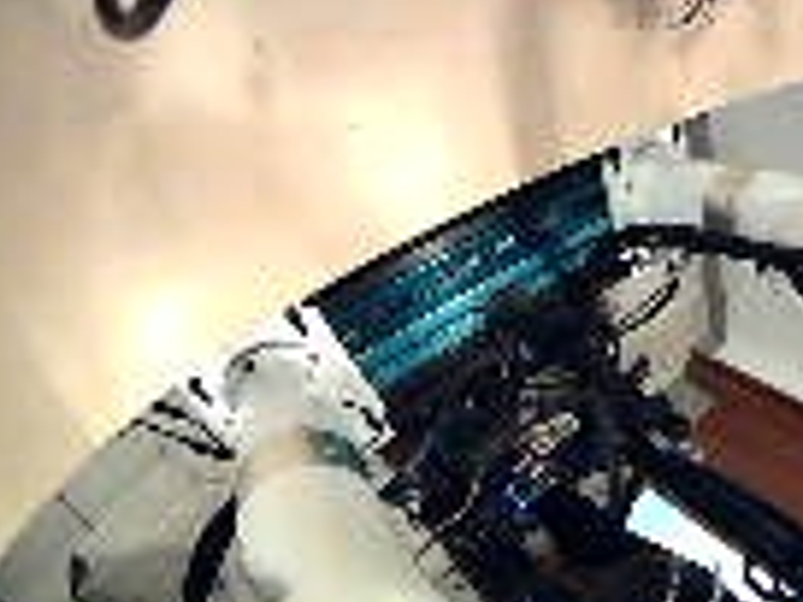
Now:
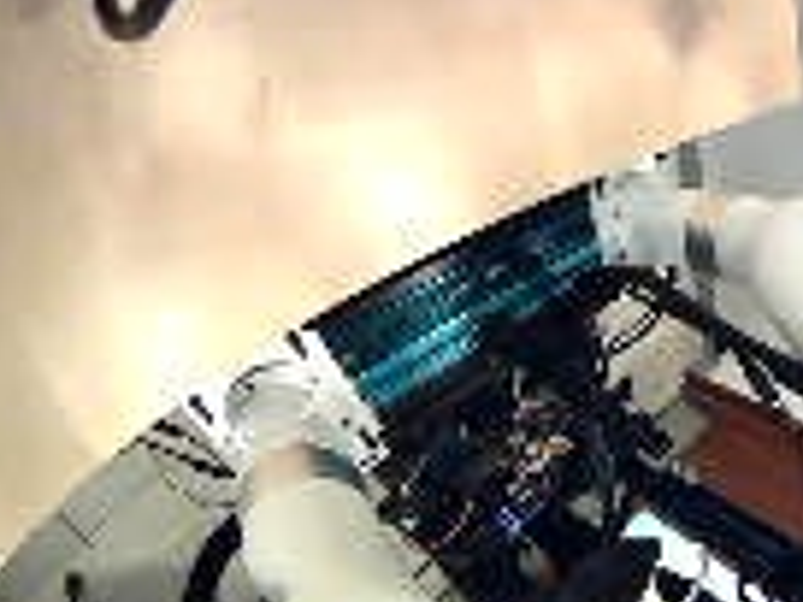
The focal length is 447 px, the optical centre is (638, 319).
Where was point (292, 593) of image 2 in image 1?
[291, 588]
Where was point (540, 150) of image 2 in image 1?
[551, 119]
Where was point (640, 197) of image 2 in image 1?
[653, 170]
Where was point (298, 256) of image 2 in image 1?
[298, 233]
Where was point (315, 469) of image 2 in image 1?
[316, 453]
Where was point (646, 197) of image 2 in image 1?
[660, 170]
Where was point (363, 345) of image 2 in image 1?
[365, 321]
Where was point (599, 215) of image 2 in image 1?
[610, 188]
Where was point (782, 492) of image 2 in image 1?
[788, 474]
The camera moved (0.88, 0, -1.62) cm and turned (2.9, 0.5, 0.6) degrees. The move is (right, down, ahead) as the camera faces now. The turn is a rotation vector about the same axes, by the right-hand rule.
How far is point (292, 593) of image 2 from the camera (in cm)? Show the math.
In image 1: (291, 588)
Lens distortion: too large to triangulate
Depth ≈ 15.5 cm
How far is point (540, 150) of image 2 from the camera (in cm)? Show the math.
In image 1: (551, 119)
Lens distortion: too large to triangulate
Depth ≈ 40.4 cm
